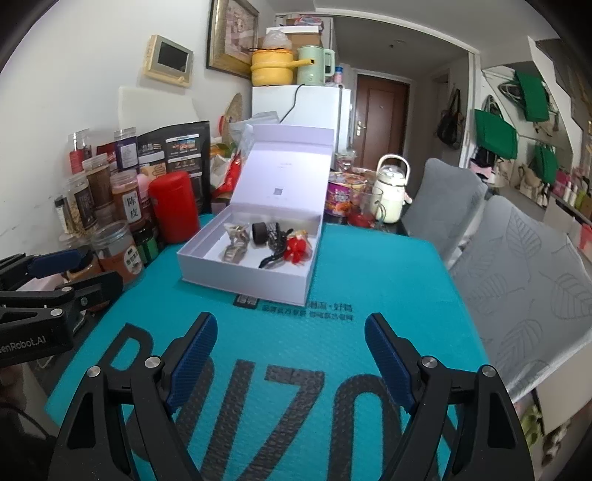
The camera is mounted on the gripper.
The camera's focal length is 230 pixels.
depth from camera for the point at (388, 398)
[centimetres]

21.3 cm.

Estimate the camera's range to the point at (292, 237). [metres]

0.441 m.

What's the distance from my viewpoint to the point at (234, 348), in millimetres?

272 mm.

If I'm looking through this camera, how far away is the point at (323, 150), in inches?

22.0 in.

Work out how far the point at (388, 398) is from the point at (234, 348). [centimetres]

20.4 cm.

